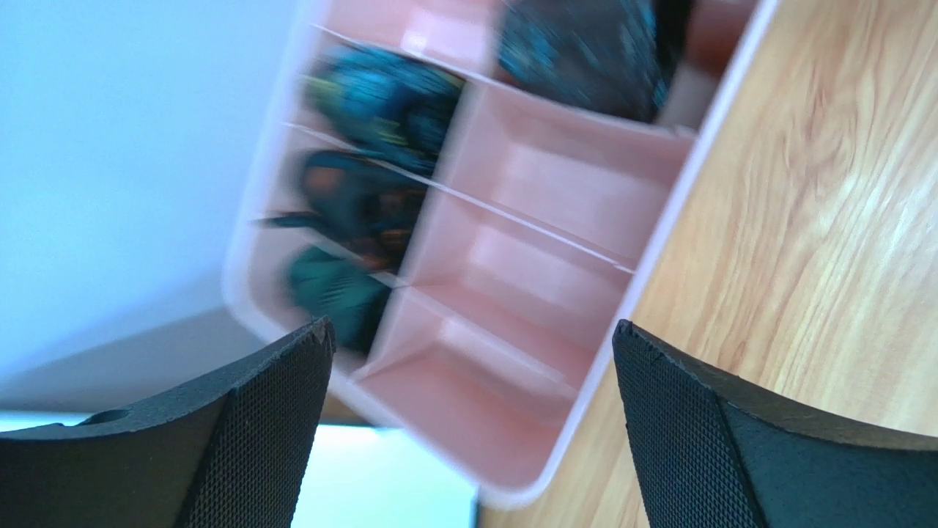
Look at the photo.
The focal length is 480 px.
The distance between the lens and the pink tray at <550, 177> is 12.1 inches.
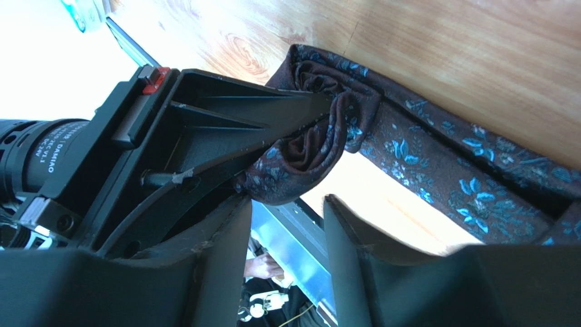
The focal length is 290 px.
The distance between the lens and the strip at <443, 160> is 4.9 inches.
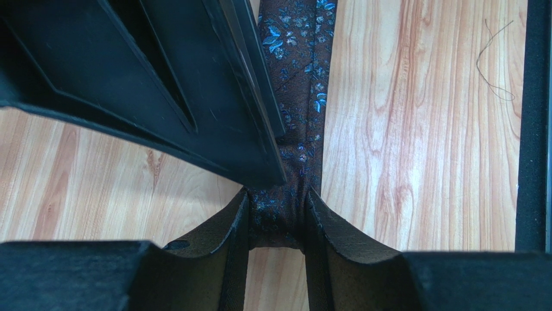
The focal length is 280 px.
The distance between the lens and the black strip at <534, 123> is 5.8 inches.
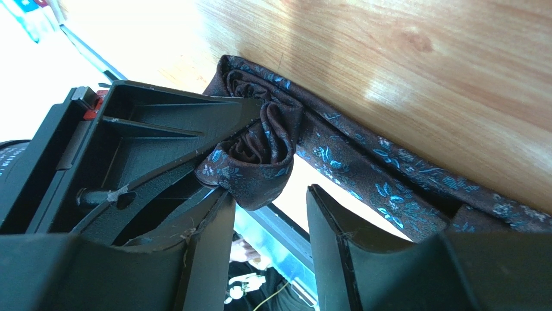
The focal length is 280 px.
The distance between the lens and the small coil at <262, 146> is 5.3 inches.
